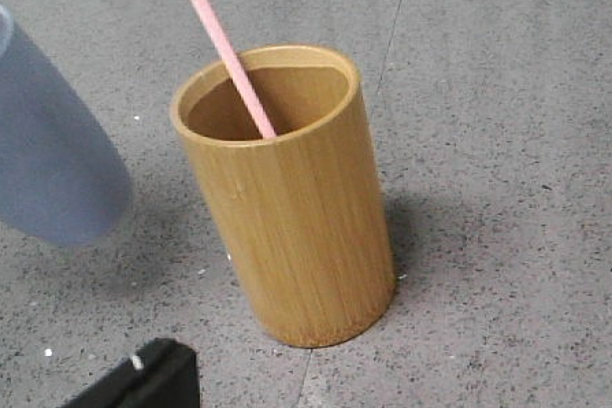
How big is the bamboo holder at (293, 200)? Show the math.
Physical size ≈ 14.9 cm
Edges: (246, 52), (363, 330)
Apparent size = √((363 - 246)² + (330 - 52)²) = 302 px
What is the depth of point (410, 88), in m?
0.52
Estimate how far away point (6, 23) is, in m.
0.29
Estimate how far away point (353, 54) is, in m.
0.57
